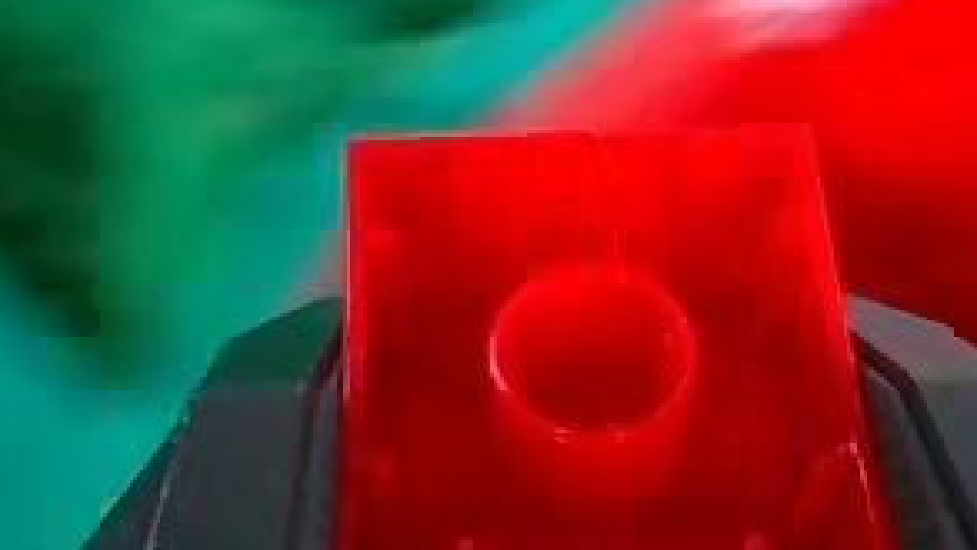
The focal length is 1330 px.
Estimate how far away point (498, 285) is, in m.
0.085
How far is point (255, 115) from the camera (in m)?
0.193
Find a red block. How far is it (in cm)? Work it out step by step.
Location: (615, 398)
Endpoints: (346, 415), (860, 399)
Size in the image = sqrt((860 - 346)^2 + (415 - 399)^2) = 514 px
True size ≈ 3.0 cm
Distance = focal length * true size / size in the image = 1330 * 3.0 / 514 = 7.8 cm
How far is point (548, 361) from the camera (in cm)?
8.2
